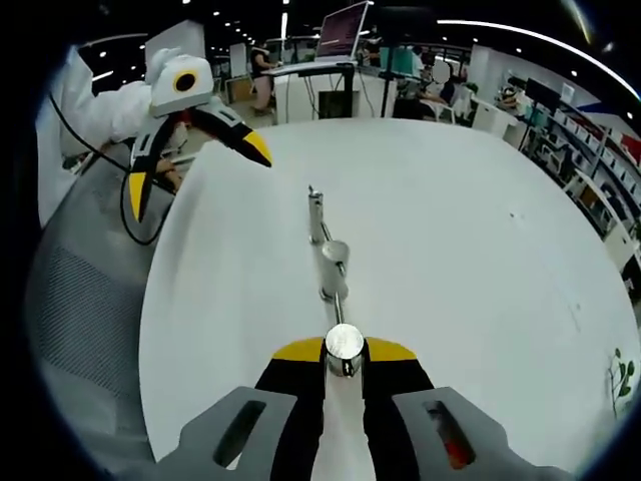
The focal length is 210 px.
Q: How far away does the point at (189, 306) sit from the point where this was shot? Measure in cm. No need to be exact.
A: About 18 centimetres.
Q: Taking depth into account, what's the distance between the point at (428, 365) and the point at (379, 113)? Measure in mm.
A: About 2205 millimetres.
